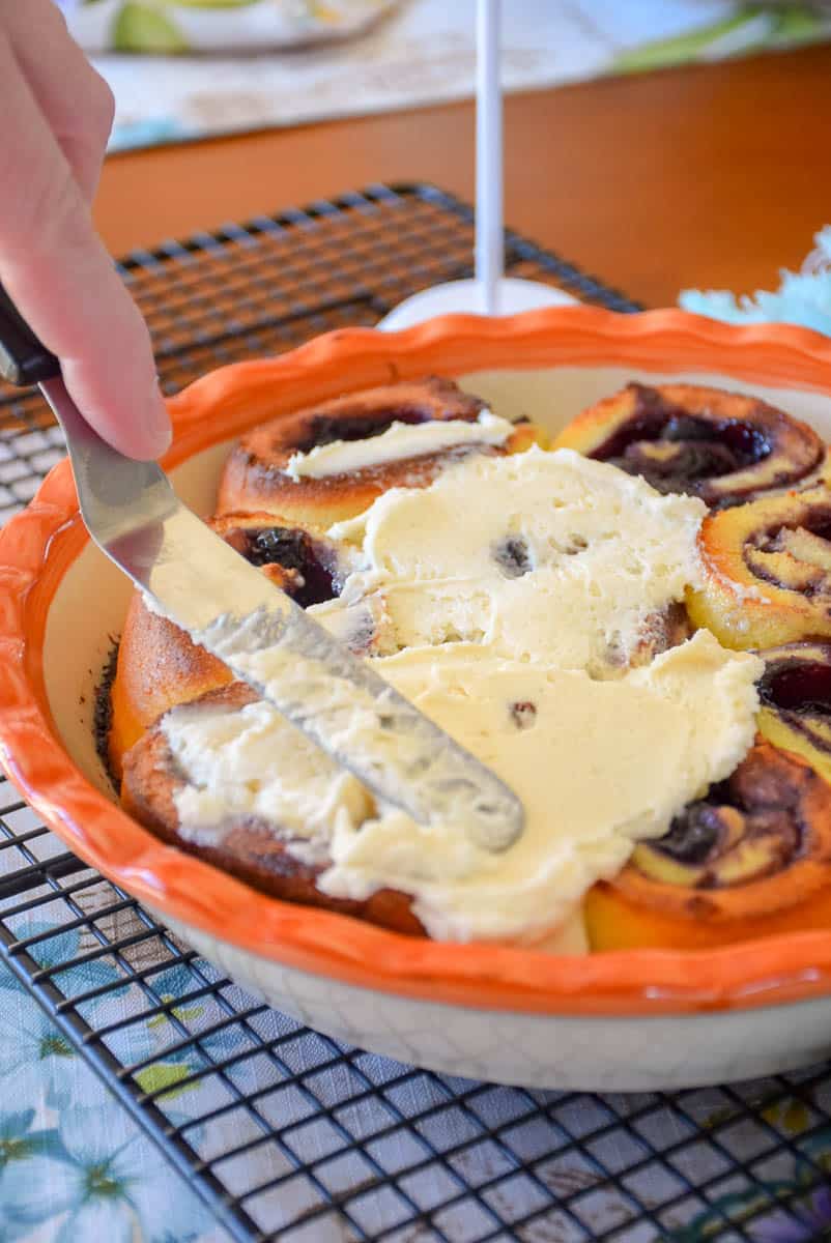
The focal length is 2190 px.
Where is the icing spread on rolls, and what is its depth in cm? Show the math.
Position in the image: (506, 684)
Edge pixels: (192, 838), (694, 554)
Apparent span = √((694 - 192)² + (838 - 554)²) = 577 px
Physical span ≈ 12.0 cm
Distance = focal length · physical span / apparent span = 2190 · 12.0 / 577 = 45.5 cm
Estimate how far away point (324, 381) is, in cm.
57.5
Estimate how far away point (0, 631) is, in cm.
48.7
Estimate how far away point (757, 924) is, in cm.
41.7
